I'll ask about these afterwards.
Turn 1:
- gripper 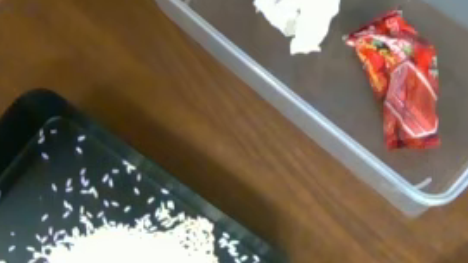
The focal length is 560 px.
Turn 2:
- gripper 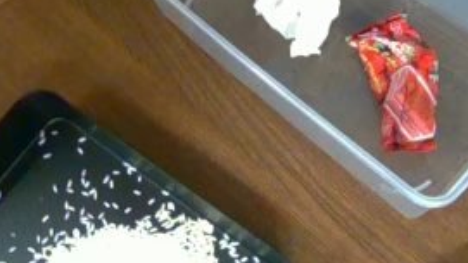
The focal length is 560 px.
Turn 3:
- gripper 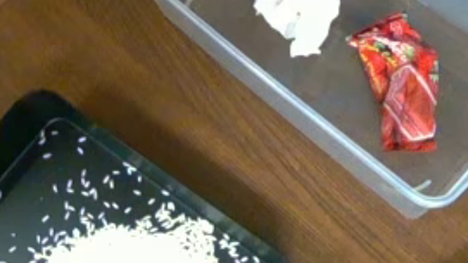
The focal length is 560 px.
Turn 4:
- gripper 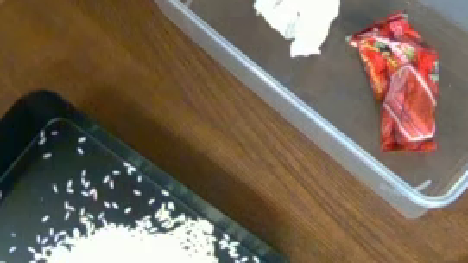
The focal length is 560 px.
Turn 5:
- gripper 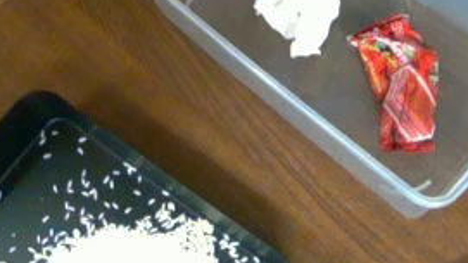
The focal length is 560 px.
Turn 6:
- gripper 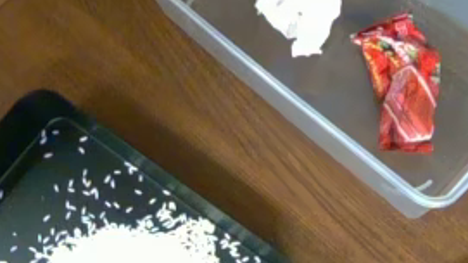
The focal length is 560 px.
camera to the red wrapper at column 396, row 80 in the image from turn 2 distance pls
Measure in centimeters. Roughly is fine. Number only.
43
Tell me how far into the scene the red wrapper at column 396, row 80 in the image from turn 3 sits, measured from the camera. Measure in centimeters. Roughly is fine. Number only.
43
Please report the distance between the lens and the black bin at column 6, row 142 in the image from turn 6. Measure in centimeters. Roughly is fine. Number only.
47
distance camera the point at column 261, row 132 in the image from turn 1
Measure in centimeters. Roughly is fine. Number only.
47
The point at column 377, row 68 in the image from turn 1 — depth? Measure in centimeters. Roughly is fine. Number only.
45
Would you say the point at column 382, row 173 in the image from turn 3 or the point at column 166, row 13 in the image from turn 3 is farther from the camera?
point at column 166, row 13 in the image from turn 3
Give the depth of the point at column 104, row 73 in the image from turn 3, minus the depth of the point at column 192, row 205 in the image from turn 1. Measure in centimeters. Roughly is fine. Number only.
7
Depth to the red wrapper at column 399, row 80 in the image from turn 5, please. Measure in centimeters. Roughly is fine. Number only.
43
